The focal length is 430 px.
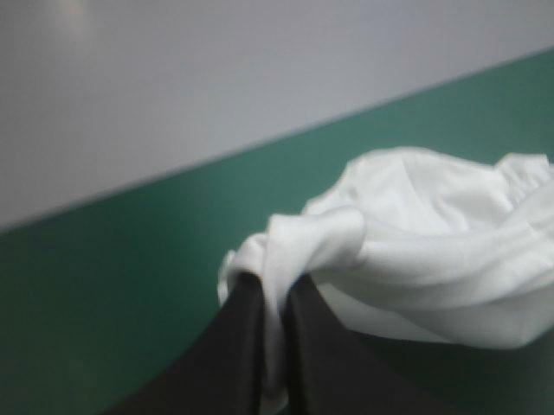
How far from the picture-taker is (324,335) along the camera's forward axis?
0.271 feet

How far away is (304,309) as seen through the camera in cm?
9.2

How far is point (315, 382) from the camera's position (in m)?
0.068

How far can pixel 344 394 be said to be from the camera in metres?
0.063

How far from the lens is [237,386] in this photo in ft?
0.216

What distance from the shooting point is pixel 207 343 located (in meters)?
0.081

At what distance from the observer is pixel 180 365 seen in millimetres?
75

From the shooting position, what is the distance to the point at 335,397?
62mm
